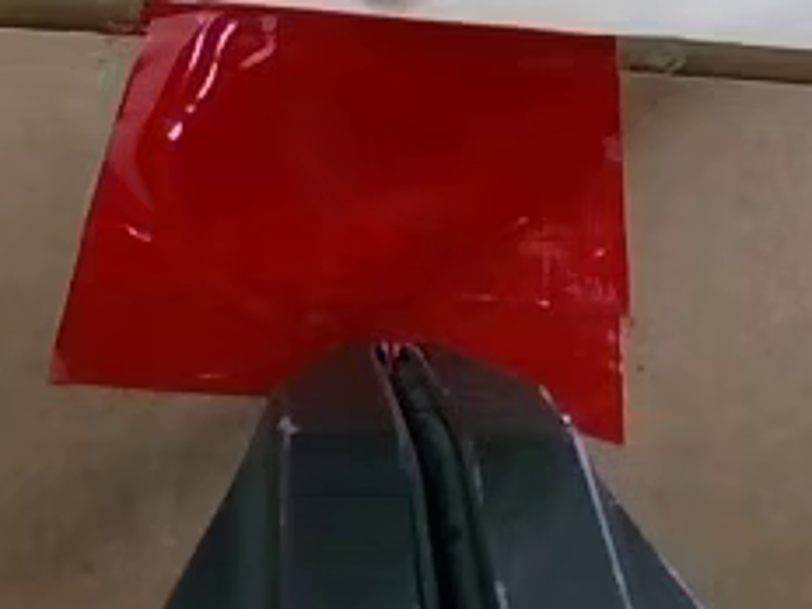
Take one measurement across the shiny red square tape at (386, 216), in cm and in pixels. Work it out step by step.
Real span ≈ 4.5 cm
Edges: (96, 185), (625, 242)
Span in pixels = √((625 - 96)² + (242 - 185)²) = 532 px
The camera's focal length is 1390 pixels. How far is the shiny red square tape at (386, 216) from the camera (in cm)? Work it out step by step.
Depth = focal length × real span / span in pixels = 1390 × 4.5 / 532 = 11.8 cm
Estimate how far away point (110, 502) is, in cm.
9.9
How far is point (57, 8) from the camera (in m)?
0.13
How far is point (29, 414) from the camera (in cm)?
10.4
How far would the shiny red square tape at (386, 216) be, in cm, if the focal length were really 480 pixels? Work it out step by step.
Depth = focal length × real span / span in pixels = 480 × 4.5 / 532 = 4.1 cm
